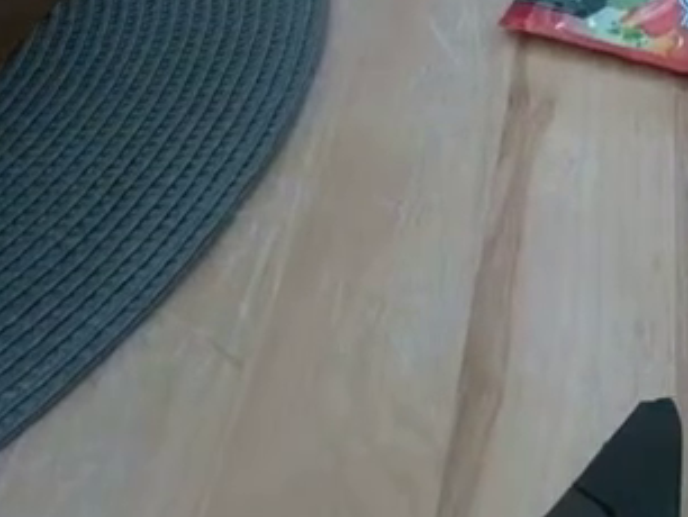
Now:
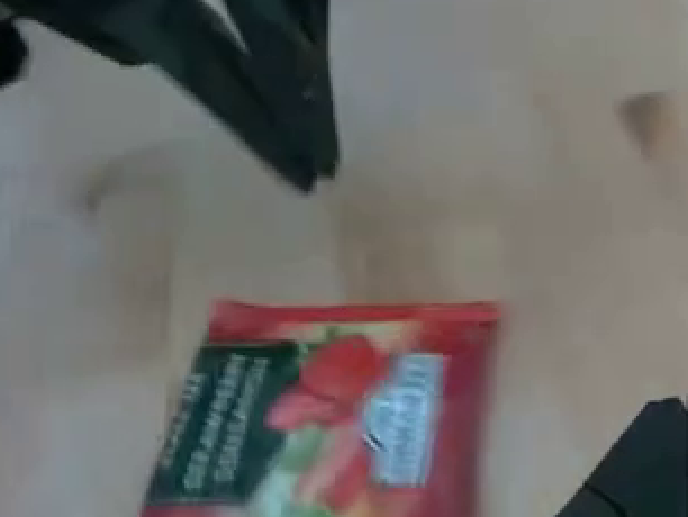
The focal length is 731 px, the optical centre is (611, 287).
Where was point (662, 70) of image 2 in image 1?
out of view
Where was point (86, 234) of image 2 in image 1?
out of view
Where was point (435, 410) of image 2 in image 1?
out of view
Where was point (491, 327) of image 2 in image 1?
out of view
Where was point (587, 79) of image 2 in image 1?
out of view
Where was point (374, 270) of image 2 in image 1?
out of view
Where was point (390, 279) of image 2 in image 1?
out of view
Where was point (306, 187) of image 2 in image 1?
out of view
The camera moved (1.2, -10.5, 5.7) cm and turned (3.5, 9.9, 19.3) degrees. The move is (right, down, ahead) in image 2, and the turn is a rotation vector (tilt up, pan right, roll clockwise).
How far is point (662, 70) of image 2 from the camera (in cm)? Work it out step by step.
Same point in image 1: out of view, so can't triangulate
Estimated depth ≈ 24.4 cm
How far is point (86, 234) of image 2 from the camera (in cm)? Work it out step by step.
Same point in image 1: out of view, so can't triangulate
Estimated depth ≈ 22.1 cm
